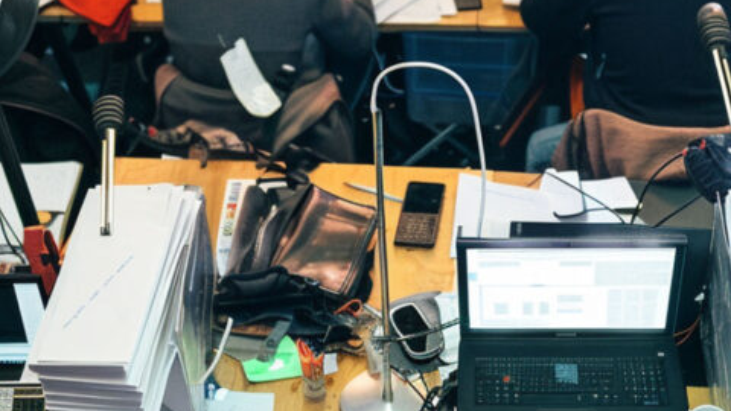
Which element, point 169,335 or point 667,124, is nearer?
point 169,335

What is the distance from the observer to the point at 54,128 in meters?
3.55

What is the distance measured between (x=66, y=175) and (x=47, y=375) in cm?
108

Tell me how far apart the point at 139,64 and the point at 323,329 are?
1674 millimetres

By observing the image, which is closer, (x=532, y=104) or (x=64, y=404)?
(x=64, y=404)

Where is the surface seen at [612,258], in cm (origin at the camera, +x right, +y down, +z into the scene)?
(50, 11, 243)

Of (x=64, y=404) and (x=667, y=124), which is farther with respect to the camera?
(x=667, y=124)

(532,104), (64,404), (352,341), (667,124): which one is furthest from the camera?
(532,104)

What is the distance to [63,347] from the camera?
218cm

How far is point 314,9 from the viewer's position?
3.52 meters

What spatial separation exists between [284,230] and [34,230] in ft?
1.99

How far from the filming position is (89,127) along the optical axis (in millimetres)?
3611

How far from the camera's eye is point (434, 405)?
2.53 m

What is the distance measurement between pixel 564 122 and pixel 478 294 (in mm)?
1640

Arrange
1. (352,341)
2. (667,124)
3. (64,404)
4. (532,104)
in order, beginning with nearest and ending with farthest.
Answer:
(64,404) → (352,341) → (667,124) → (532,104)

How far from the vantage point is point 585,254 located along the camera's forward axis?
2.42 metres

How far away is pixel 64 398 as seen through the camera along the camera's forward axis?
7.35ft

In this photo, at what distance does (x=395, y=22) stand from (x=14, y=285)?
65.9 inches

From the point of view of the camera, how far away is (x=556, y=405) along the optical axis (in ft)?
8.16

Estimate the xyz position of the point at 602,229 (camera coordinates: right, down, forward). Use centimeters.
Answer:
(51, 5, 259)

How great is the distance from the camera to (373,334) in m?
2.71

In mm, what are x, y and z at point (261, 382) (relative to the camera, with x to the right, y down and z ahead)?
(-226, 385, 2645)

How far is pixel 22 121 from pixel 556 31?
5.21 feet
